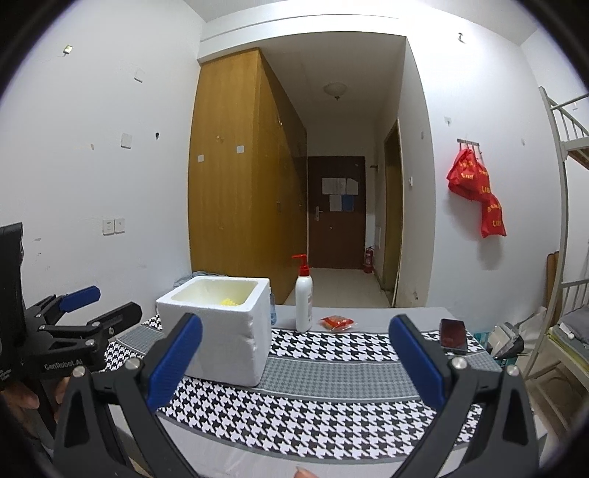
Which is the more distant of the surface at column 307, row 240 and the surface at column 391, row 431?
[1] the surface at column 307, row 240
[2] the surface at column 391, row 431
[1] the surface at column 307, row 240

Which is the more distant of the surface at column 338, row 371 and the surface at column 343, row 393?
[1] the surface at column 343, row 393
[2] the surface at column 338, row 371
[2] the surface at column 338, row 371

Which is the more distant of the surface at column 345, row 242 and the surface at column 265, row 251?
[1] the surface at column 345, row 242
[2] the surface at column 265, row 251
[1] the surface at column 345, row 242

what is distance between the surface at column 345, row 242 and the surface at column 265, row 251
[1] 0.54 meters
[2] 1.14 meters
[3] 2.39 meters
[3] 2.39 meters

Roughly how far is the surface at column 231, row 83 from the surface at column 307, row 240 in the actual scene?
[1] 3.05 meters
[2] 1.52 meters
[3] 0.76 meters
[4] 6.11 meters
[1] 3.05 meters

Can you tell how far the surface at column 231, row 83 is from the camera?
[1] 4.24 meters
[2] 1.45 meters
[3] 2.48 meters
[2] 1.45 meters

